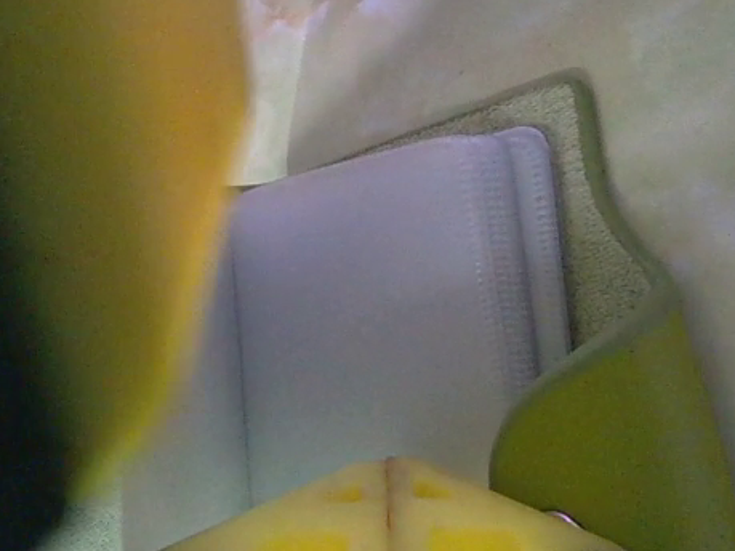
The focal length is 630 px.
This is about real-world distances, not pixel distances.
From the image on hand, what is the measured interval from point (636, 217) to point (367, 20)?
0.06 meters

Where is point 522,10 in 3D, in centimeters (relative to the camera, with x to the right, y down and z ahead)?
(2.2, -3.8, 8.7)

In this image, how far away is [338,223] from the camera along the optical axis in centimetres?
11.0

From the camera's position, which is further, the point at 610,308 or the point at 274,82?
the point at 274,82

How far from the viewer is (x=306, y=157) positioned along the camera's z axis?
129 millimetres

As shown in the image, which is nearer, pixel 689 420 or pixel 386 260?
pixel 689 420

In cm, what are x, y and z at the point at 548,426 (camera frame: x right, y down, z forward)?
(2.3, 1.9, 7.9)

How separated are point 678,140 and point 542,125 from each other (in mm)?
19

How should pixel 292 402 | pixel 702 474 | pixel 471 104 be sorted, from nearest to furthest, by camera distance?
1. pixel 702 474
2. pixel 471 104
3. pixel 292 402

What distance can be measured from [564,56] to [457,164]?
2.1cm

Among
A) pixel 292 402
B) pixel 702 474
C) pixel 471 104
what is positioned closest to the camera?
pixel 702 474

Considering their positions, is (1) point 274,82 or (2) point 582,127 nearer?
(2) point 582,127

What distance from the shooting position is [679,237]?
0.07m

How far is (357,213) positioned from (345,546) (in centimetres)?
5.5

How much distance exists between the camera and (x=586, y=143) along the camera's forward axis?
8.1 centimetres

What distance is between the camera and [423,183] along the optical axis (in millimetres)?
96

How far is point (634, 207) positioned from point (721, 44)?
2.1 cm

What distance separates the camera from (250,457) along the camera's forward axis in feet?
0.45

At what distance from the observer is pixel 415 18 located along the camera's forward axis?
10.3cm

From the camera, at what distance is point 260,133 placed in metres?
0.14

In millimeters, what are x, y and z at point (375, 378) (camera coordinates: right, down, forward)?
(1, 17, 107)

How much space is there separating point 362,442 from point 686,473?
0.06 meters

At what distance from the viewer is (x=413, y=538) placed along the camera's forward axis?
7.0 centimetres
